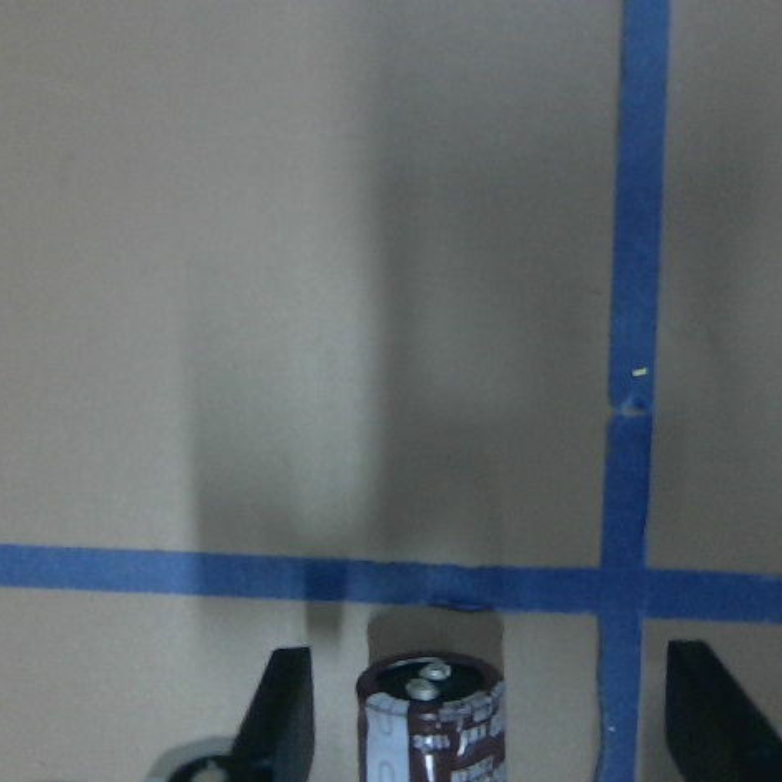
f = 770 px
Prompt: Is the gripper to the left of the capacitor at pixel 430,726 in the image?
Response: no

